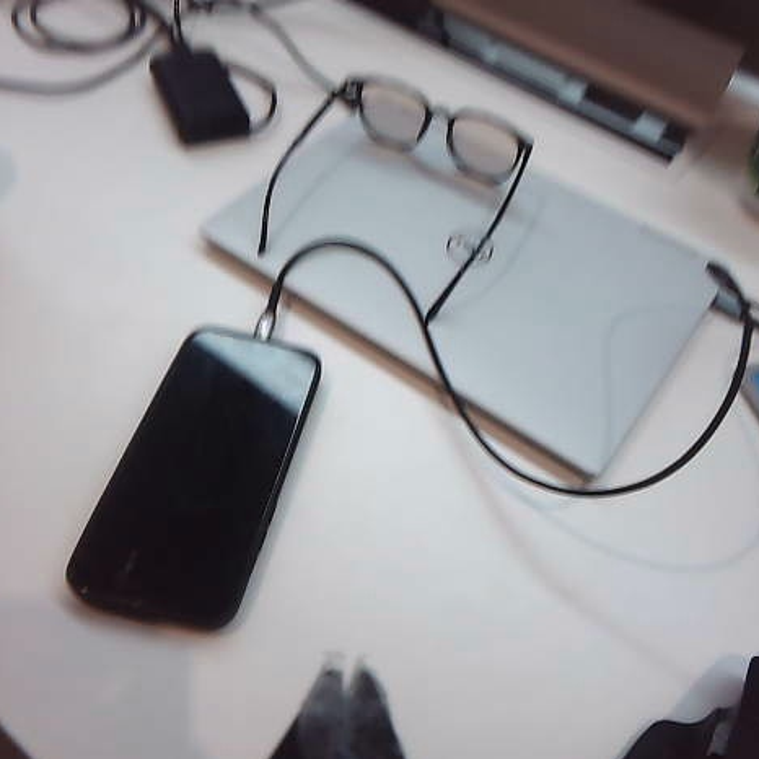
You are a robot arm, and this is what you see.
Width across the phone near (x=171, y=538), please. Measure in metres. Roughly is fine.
Approx. 0.08 metres
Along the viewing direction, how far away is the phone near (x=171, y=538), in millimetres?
Approx. 355 millimetres
